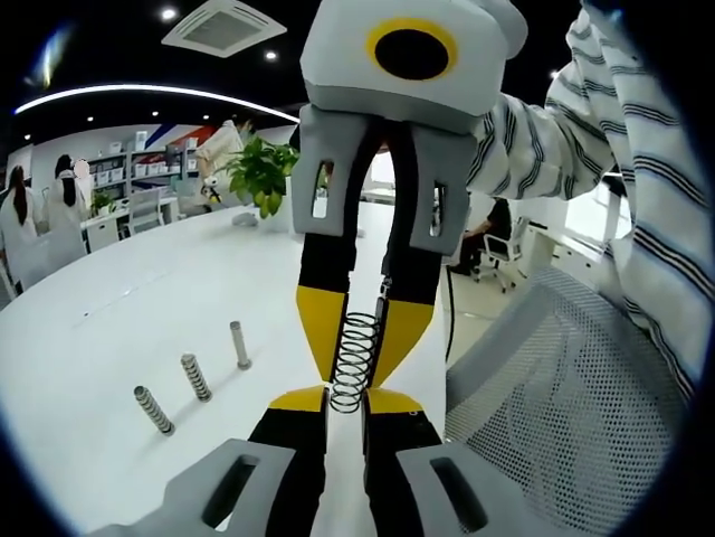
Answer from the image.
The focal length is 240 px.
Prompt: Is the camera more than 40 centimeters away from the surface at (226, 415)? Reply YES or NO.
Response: NO

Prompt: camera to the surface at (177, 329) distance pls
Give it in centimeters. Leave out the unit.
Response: 26.8

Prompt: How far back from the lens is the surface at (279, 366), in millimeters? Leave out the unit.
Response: 245

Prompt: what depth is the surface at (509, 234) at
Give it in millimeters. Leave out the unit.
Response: 2207

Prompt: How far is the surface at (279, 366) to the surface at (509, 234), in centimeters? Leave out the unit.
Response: 277.5

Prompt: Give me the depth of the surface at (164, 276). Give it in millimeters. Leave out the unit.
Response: 407

